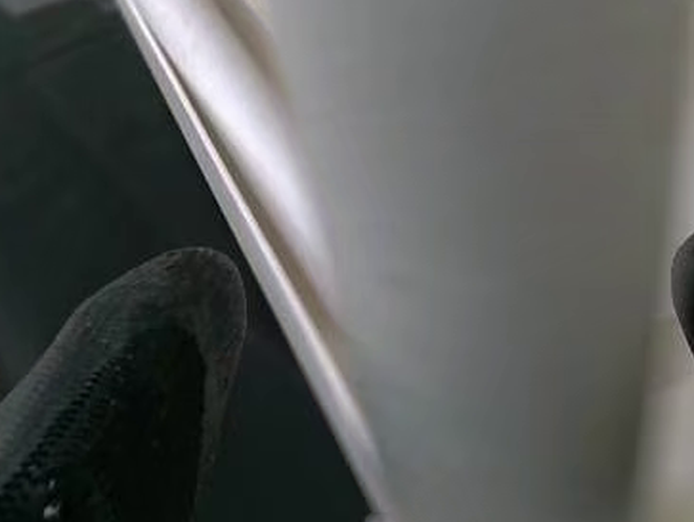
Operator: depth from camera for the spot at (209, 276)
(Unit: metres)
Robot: 0.092 metres
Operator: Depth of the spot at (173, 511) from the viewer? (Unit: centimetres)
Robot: 8.1 centimetres
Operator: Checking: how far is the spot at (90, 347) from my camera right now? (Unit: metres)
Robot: 0.073 metres
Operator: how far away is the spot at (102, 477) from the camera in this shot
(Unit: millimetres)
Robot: 66 millimetres
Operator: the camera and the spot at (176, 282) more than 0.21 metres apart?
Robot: no
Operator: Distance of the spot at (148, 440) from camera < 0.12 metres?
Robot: yes
